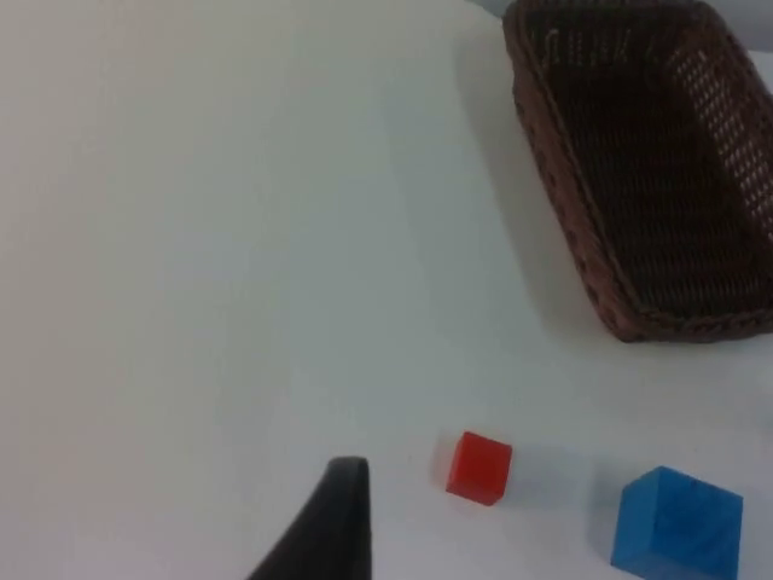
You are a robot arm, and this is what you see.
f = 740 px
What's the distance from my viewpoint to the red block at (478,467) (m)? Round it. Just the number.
0.41

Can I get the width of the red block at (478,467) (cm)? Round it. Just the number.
3

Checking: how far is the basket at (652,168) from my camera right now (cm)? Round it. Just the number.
58

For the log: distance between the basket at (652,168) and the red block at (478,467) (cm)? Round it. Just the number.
30

